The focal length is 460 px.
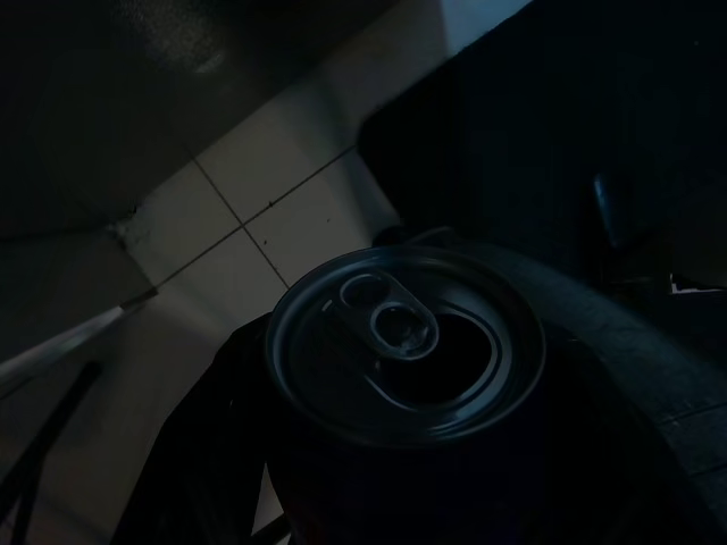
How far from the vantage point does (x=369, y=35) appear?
0.536 meters

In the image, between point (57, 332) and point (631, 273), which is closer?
point (57, 332)

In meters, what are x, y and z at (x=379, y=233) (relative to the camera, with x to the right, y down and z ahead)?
(0.022, -0.053, 0.594)

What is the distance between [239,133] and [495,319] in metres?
0.557

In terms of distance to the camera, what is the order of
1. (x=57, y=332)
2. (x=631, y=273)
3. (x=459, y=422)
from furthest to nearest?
1. (x=631, y=273)
2. (x=57, y=332)
3. (x=459, y=422)

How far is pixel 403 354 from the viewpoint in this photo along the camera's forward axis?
0.245ft

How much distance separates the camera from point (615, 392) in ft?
0.224

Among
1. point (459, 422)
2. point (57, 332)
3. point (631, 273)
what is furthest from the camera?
point (631, 273)

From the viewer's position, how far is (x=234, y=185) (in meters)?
0.587

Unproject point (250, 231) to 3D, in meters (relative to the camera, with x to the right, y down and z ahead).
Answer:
(-0.149, -0.056, 0.599)

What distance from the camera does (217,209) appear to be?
1.949ft

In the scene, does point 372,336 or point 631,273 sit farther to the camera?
point 631,273

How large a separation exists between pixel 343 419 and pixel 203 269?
1.908ft

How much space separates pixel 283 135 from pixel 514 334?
543 mm

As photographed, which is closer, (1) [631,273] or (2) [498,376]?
(2) [498,376]

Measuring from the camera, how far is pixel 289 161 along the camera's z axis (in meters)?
0.579

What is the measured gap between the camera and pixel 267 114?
563 mm

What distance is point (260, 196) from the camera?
590mm

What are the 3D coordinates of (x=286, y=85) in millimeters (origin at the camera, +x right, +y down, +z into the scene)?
(-92, -226, 543)

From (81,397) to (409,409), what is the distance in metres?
0.632

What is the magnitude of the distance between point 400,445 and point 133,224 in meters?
0.626

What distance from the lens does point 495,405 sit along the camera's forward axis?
0.227 ft

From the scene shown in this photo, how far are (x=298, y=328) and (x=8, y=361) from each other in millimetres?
351
